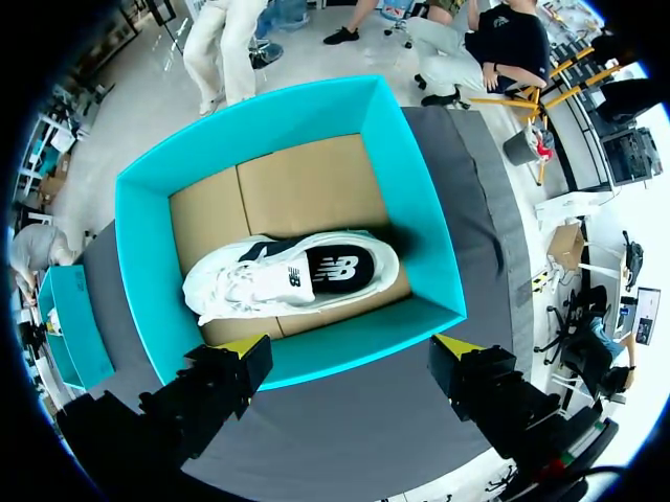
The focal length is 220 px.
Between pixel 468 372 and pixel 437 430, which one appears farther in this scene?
pixel 437 430

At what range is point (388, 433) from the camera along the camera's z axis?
345 mm

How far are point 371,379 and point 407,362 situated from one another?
70mm

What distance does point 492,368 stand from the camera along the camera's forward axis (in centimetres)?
6.3

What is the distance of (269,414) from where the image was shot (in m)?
0.311

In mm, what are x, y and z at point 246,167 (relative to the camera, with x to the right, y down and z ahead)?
(-166, -141, 298)

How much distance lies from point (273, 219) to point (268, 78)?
4.607 ft

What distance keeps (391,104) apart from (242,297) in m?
0.272

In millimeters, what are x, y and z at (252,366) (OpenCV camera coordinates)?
(-44, 49, 82)

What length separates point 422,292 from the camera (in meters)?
0.298

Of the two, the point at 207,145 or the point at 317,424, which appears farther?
the point at 317,424

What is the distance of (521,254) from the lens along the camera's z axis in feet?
1.266

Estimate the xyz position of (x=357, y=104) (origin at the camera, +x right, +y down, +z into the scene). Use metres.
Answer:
(0.008, -0.202, 0.239)

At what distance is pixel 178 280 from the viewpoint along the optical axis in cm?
27.0

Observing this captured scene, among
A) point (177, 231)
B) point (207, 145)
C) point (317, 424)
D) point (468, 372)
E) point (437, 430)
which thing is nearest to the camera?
point (468, 372)

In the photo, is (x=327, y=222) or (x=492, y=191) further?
(x=492, y=191)

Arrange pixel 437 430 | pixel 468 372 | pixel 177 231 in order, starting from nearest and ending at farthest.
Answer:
pixel 468 372, pixel 177 231, pixel 437 430

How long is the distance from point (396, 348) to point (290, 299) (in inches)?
4.65

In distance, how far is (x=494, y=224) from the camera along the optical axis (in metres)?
0.370

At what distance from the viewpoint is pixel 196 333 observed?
10.85 inches

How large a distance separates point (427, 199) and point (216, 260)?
26.4 cm

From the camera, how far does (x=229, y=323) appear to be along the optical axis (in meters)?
0.297

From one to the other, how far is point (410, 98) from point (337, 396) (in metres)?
1.602
